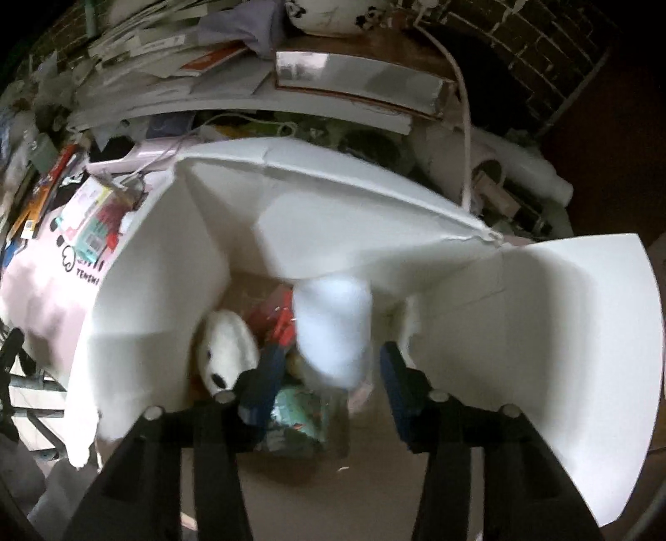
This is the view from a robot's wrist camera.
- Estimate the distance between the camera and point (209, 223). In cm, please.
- 13.1 centimeters
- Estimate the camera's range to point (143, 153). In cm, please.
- 21.2 centimeters
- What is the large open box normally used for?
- It is normally used for holding or storing things.
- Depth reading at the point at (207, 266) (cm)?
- 14.8 centimeters
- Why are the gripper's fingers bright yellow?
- They're black, not yellow.
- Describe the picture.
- Two black gripper fingers reach over an open white box holding a few small items, with a cluttered surface and a brick-patterned wall behind it.
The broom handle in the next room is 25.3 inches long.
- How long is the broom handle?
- The broom handle is 25.3 inches long.
